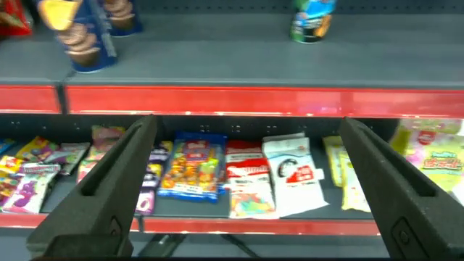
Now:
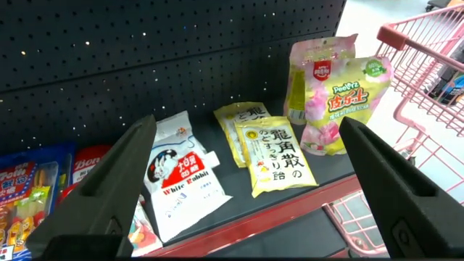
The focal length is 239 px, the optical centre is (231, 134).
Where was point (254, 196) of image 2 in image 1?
[344, 209]
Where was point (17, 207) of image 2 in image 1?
[201, 166]
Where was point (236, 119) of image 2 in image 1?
[340, 150]
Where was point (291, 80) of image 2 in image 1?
[396, 134]
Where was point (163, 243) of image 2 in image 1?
[280, 216]
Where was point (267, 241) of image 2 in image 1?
[330, 249]
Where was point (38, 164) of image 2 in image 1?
[210, 144]
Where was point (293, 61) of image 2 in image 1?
[403, 122]
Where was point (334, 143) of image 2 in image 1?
hidden
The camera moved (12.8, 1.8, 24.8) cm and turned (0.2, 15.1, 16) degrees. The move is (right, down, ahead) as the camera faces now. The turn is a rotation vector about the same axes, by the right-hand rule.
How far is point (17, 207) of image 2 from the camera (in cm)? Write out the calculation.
Same point in image 1: (201, 166)
Lens distortion: small
With the camera's turn undone = (201, 166) rotated by (-0.2, -15.1, -16) degrees = (145, 186)
Disparity in x = 145 - 17 = 128 px
Pixels from centre = 145 - 231 = -86 px
Depth = (focal length * move right - pixels from centre * move ahead) / disparity = (239 * 12.8 - (-86) * 24.8) / 128 = (3059.2 - (-2132.8)) / 128 = 5192 / 128 = 40.6 cm
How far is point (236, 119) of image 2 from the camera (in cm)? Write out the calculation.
Same point in image 1: (340, 150)
Lens distortion: small
With the camera's turn undone = (340, 150) rotated by (-0.2, -15.1, -16) degrees = (272, 130)
Disparity in x = 272 - 236 = 36 px
Pixels from centre = 272 - 231 = 41 px
Depth = (focal length * move right - pixels from centre * move ahead) / disparity = (239 * 12.8 - 41 * 24.8) / 36 = (3059.2 - 1016.8) / 36 = 2042.4 / 36 = 56.7 cm
